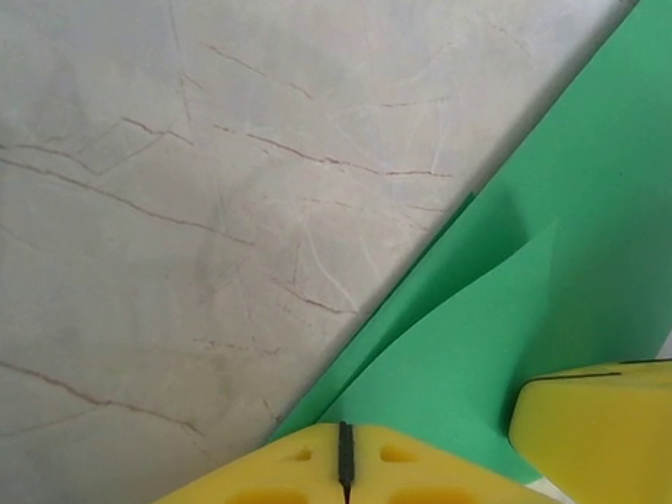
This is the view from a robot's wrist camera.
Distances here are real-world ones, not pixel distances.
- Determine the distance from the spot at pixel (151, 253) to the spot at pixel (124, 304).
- 7 millimeters
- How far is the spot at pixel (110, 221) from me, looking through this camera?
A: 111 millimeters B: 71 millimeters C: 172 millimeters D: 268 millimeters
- B
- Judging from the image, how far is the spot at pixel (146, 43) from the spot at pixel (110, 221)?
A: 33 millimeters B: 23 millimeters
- B
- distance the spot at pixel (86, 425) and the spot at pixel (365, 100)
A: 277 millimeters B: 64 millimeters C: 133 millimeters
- B
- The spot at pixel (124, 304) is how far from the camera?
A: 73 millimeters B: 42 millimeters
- A
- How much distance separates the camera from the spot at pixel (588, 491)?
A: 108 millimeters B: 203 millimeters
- A
